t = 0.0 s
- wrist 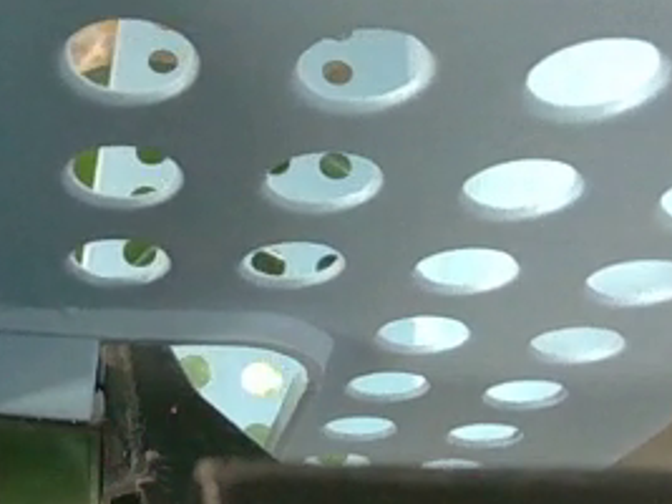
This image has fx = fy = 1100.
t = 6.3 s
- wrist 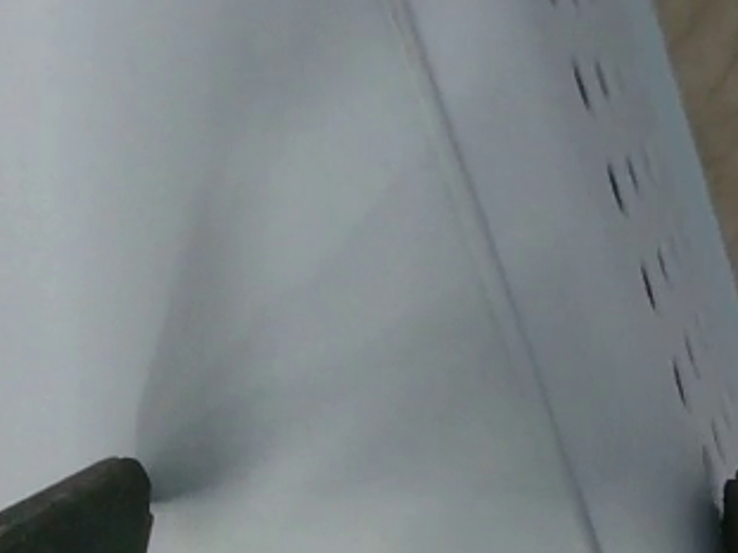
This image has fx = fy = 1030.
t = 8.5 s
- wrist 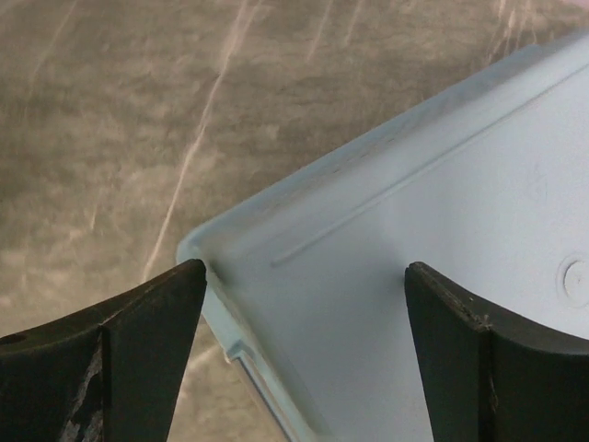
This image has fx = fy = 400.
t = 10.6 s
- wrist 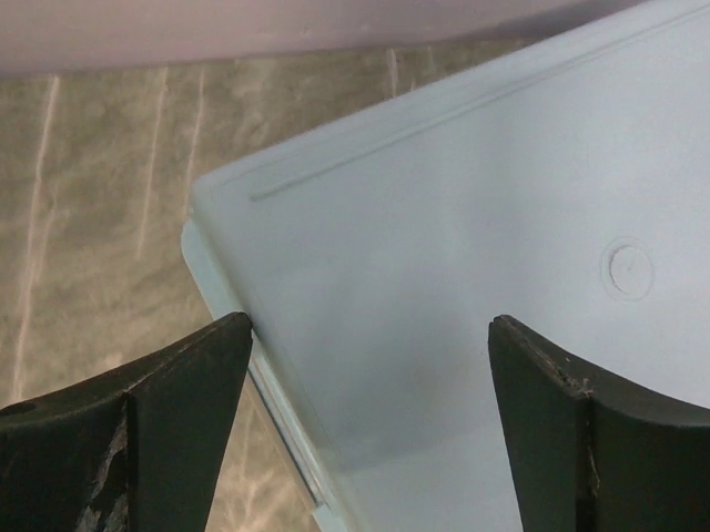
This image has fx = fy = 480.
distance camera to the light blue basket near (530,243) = 16.9 centimetres
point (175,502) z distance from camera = 10.0 centimetres
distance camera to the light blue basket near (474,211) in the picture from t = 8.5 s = 16.4 centimetres
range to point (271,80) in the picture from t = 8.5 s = 22.3 centimetres
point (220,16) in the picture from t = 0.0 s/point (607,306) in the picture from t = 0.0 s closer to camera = Point (220,16) in the picture from t = 0.0 s
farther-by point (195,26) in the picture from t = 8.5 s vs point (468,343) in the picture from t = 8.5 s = 12.9 centimetres
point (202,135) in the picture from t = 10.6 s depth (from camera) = 23.5 centimetres
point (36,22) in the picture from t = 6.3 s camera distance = 14.1 centimetres
